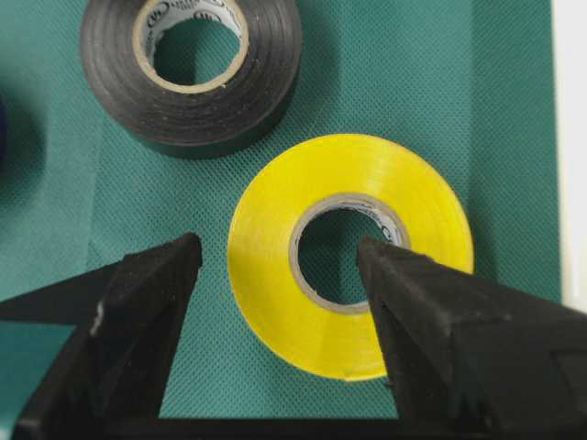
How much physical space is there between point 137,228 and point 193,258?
53mm

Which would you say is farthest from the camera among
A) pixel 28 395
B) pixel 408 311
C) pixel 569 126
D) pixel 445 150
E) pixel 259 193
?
pixel 445 150

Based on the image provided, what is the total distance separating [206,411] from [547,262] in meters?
0.121

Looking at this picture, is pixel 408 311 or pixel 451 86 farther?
pixel 451 86

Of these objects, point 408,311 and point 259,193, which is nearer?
point 408,311

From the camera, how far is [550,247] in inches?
7.74

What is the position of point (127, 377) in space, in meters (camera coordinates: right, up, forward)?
(-0.033, -0.030, 0.121)

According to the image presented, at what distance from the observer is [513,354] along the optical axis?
0.264 feet

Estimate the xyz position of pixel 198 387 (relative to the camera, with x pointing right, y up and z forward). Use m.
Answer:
(-0.029, -0.051, 0.190)

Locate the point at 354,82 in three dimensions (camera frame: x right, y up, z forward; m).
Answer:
(0.022, 0.050, 0.205)

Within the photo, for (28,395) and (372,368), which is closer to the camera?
(28,395)

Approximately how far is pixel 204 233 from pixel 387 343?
85mm

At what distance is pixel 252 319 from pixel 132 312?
72mm

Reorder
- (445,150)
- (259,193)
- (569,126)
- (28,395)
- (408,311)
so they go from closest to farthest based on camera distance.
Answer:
(28,395) → (408,311) → (569,126) → (259,193) → (445,150)

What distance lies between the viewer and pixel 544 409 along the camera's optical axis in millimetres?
78

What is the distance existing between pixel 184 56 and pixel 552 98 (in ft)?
0.416

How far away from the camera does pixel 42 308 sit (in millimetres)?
94

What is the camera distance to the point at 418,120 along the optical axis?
0.203 meters

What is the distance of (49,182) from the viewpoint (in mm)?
199

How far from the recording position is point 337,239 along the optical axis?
0.197 m

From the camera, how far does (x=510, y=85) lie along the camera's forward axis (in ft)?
0.669

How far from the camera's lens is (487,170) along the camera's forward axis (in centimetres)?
20.0
